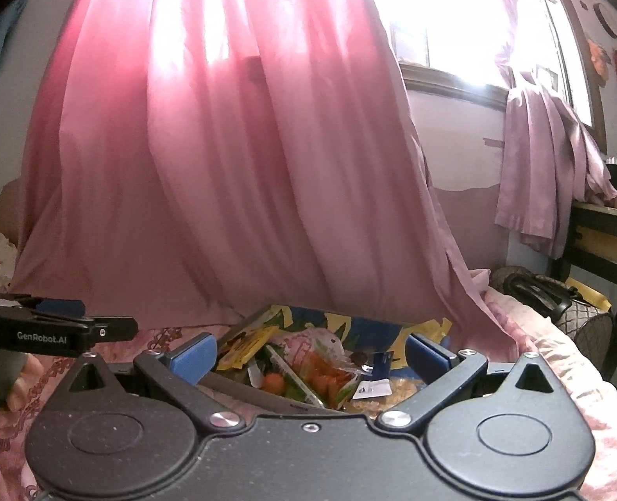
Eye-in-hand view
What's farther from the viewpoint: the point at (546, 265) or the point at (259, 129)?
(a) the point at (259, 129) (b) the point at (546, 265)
b
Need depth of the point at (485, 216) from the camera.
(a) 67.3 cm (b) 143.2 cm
a
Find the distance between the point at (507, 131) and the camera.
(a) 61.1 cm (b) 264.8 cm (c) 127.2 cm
a
